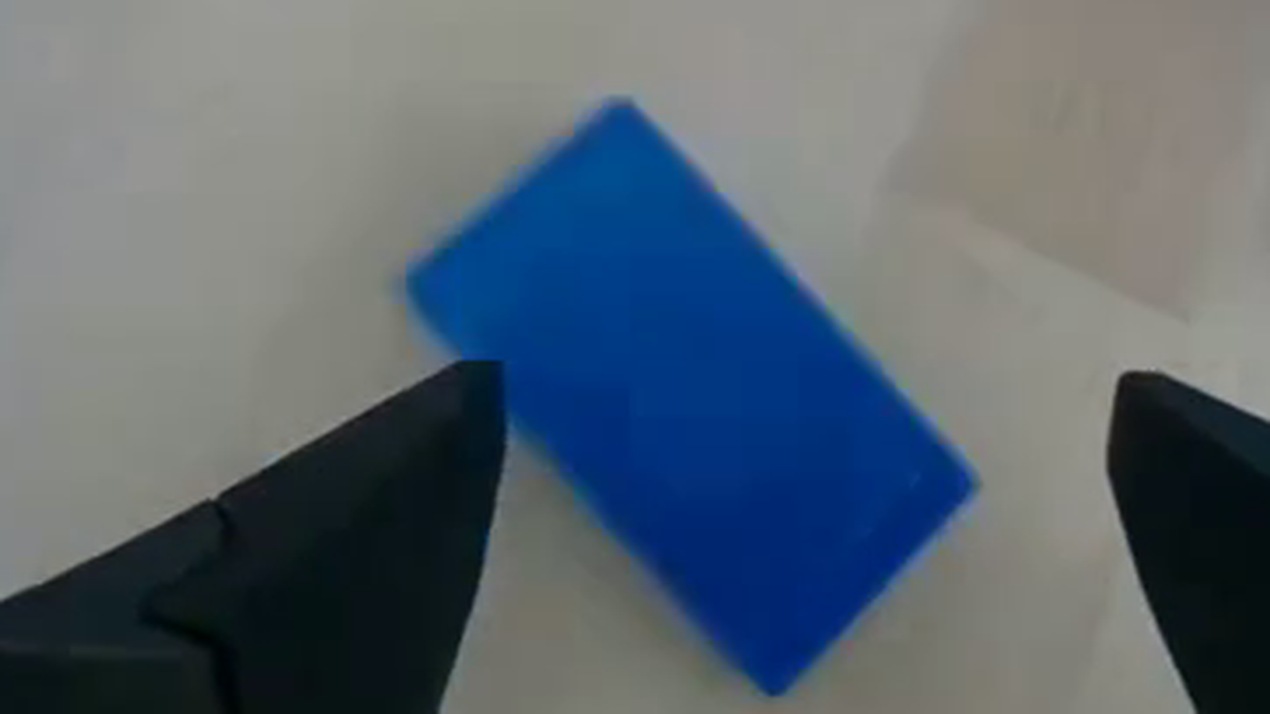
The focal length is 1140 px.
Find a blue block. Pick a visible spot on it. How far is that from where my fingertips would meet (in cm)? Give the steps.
Where the fingertips would meet: pixel (801, 416), depth ~ 11.0 cm
Blue block: pixel (760, 467), depth ~ 12.8 cm
Forward = object depth - fingertip depth = 12.8 - 11.0 = 1.8 cm
Right of the fingertips ~ -0.3 cm
Down from the fingertips ~ 0.9 cm
Distance = sqrt(forward**2 + right**2 + down**2) = sqrt(1.8**2 + (-0.3)**2 + 0.9**2) = 2.0 cm
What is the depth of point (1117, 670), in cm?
14.4
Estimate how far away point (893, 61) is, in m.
0.160
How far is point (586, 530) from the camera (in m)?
0.137
